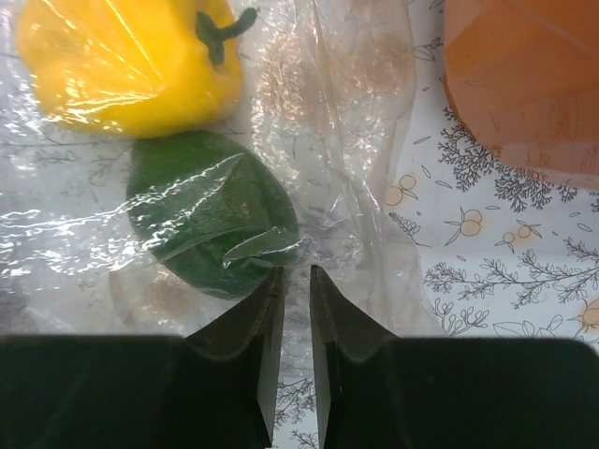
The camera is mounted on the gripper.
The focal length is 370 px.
I'm trying to tell which is farther from the camera, the spot at (500, 251) or the spot at (199, 195). Answer in JSON.
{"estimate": "spot at (500, 251)"}

Quick one: depth of the spot at (80, 278) (centimetres)? No need to be exact. Answer in JSON.
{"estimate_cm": 21}

Quick one: depth of the spot at (88, 349) (centimetres)? No need to be exact. Answer in JSON.
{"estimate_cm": 3}

